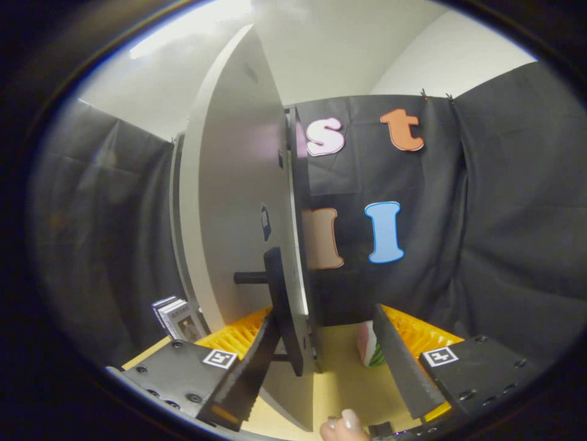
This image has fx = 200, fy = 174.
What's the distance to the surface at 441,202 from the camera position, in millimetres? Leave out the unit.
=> 740
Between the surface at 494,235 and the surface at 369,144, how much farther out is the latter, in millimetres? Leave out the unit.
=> 337
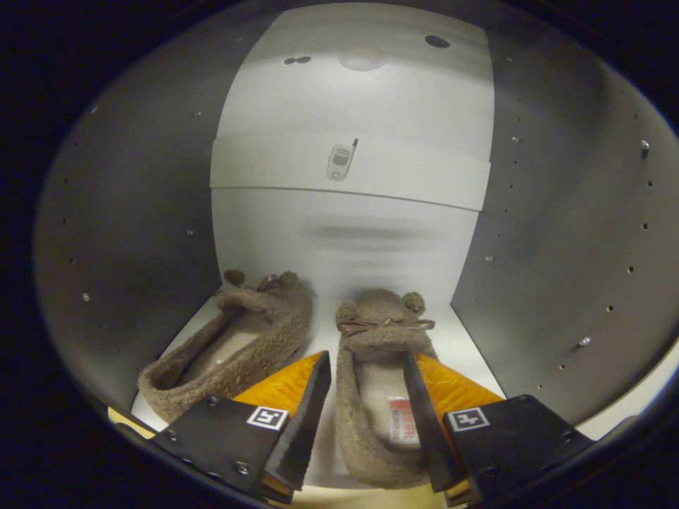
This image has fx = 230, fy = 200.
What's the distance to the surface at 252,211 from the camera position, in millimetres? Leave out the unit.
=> 274
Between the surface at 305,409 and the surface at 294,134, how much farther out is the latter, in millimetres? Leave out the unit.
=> 155
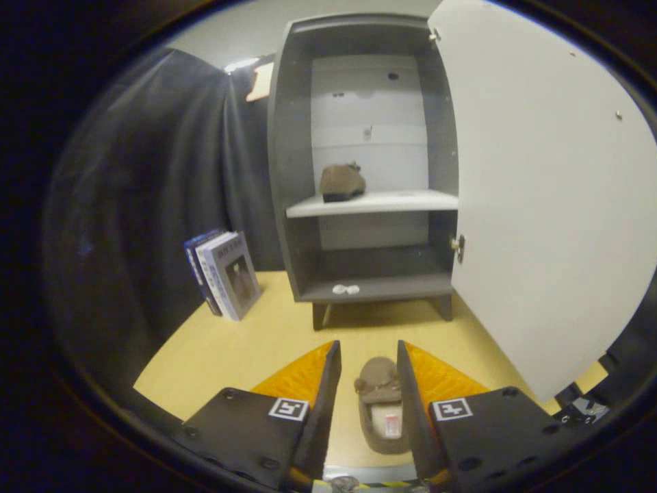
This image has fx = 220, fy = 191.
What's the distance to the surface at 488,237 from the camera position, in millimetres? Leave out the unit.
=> 282
